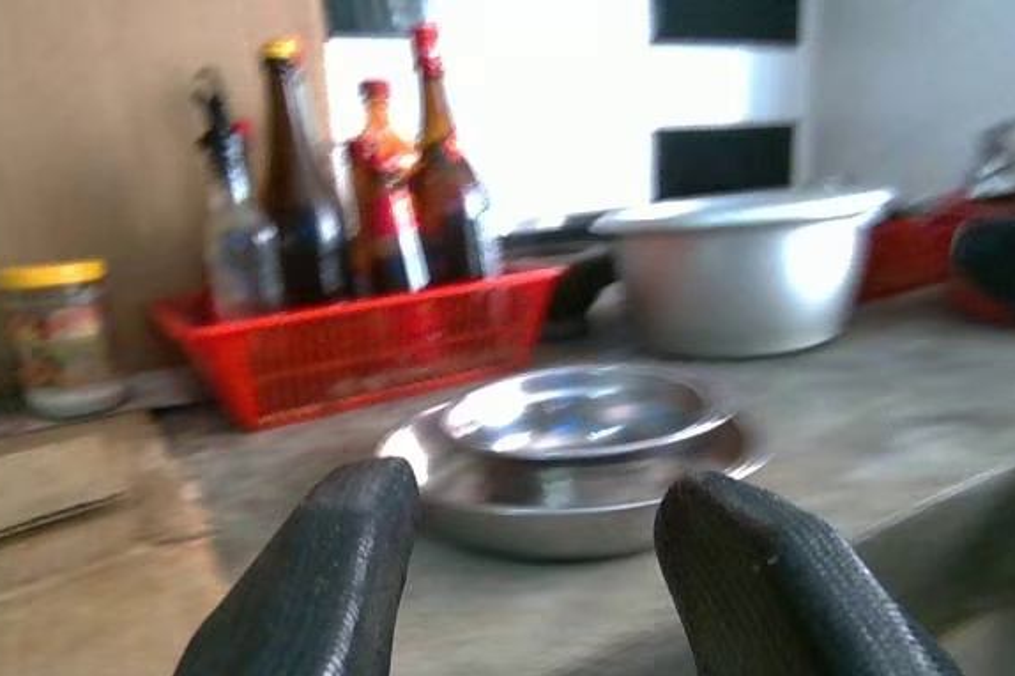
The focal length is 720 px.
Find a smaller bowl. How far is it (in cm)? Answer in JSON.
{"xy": [568, 414], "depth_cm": 41.3}
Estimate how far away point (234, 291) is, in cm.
51.8
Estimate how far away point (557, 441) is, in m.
0.402
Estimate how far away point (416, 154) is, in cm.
61.5
